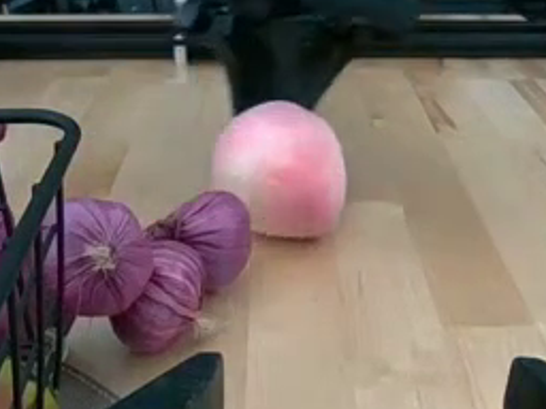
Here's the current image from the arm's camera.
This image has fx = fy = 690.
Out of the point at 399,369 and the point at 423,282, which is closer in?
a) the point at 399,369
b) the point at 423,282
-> a
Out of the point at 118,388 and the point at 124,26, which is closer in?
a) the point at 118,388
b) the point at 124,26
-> a
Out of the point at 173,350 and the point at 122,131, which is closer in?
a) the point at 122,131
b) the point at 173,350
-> b
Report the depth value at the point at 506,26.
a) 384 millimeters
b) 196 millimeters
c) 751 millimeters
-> c
